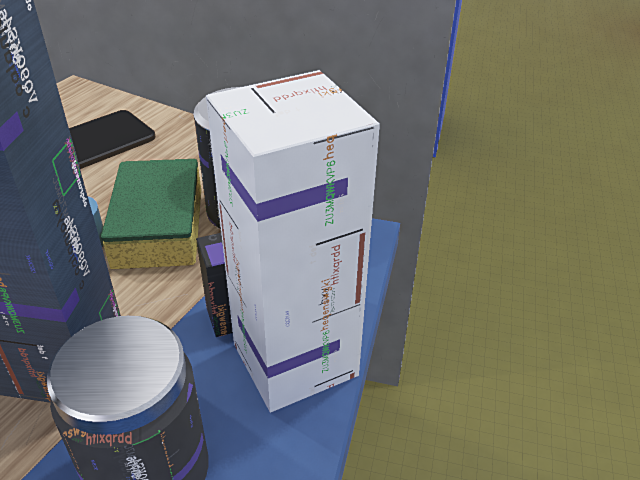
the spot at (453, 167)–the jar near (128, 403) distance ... 162cm.
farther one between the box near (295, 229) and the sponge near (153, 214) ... The sponge.
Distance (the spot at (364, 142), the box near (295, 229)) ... 6cm.
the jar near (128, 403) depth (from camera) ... 31cm.
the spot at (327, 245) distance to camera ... 36cm.
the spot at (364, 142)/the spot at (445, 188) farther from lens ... The spot at (445, 188).
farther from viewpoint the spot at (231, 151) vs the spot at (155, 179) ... The spot at (155, 179).
